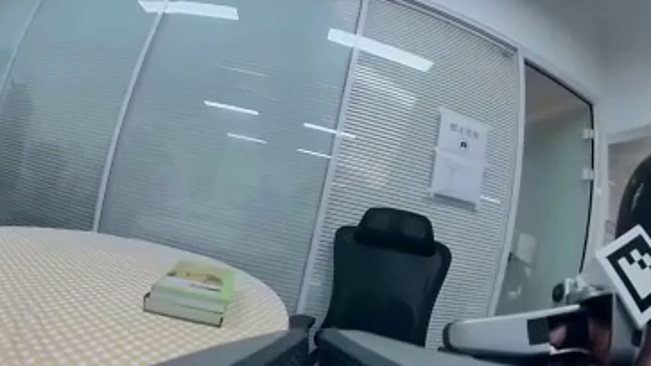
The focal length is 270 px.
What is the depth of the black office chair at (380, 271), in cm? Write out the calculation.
Real size ≈ 47.4 cm
Endpoints: (335, 264), (443, 283)
Apparent size = √((443 − 335)² + (283 − 264)²) = 110 px
Distance = focal length × real size ÷ apparent size = 270 × 47.4 ÷ 110 = 116.3 cm
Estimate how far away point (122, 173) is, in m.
1.206
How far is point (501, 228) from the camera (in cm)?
134.2
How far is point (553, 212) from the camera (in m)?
1.395
